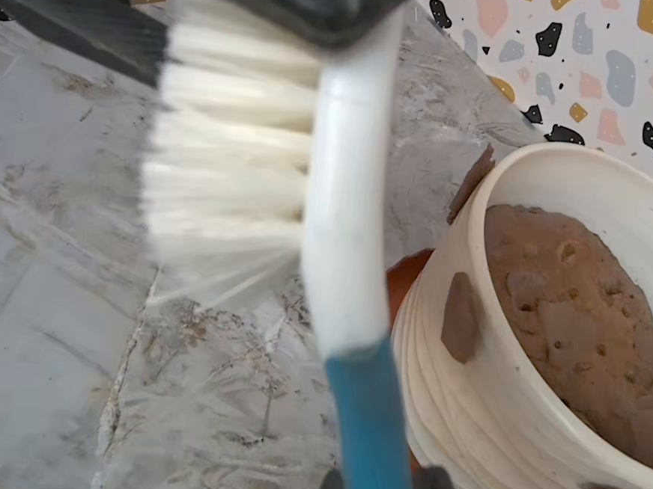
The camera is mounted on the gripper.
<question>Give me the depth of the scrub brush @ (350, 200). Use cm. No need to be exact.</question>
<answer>6</answer>
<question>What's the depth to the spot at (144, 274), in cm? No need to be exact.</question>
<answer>39</answer>
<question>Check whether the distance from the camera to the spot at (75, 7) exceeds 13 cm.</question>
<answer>No</answer>
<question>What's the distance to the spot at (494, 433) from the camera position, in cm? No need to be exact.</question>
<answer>25</answer>
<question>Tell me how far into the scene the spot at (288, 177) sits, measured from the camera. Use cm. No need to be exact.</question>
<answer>7</answer>
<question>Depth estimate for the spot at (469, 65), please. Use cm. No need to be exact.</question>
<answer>65</answer>
